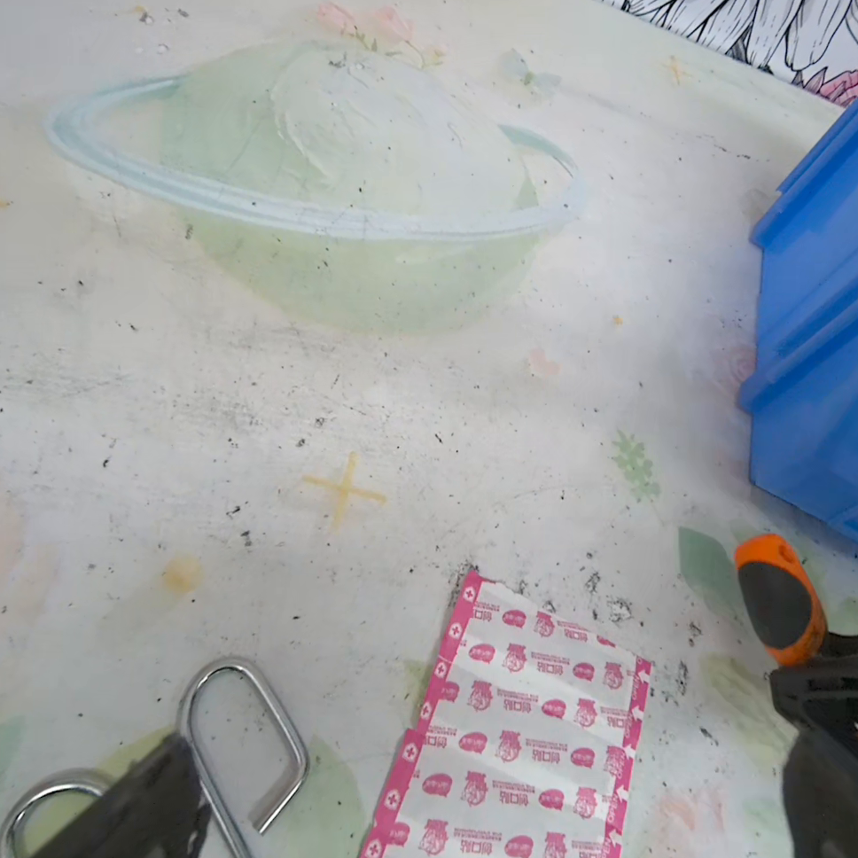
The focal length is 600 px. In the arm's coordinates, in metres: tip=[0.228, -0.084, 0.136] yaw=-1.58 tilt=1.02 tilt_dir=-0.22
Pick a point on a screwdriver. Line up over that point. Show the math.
Screwdriver: pixel (779, 595)
Spot straight below the gripper: (366, 792)
Error right in the image ≈ 0.142 m
Error up in the image ≈ 0.060 m
Image right, in the arm's axes = (cos(yaw), sin(yaw)) = (cos(-1.58), sin(-1.58)) = (-0.009, -1.000)
Image up, in the arm's axes = (-sin(yaw), cos(yaw)) = (1.000, -0.009)
Move = error right · image right + error up · image up = 0.142 · (-0.009, -1.000) + 0.060 · (1.000, -0.009) = (0.059, -0.143) m
Target = tip + move = (0.228, -0.084) + (0.059, -0.143) = (0.287, -0.227) m
Distance to move = √(0.059² + (-0.143)²) = 0.155 m
Lined up before the move (within 0.02 m)? 0.155 ≥ 0.02, so no
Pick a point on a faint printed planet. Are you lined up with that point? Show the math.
Faint printed planet: pixel (378, 206)
Spot straight below the gripper: (366, 792)
Error right in the image ≈ -0.021 m (measured in the arm's xy plane; from this camera angle, the point appears right of the landing spot)
Error up in the image ≈ 0.255 m
Image right, in the arm's axes = (cos(yaw), sin(yaw)) = (cos(-1.58), sin(-1.58)) = (-0.009, -1.000)
Image up, in the arm's axes = (-sin(yaw), cos(yaw)) = (1.000, -0.009)
Move = error right · image right + error up · image up = -0.021 · (-0.009, -1.000) + 0.255 · (1.000, -0.009) = (0.255, 0.019) m
Target = tip + move = (0.228, -0.084) + (0.255, 0.019) = (0.483, -0.065) m
Distance to move = √(0.255² + 0.019²) = 0.256 m
Lined up (within 0.02 m)? 0.256 ≥ 0.02, so no
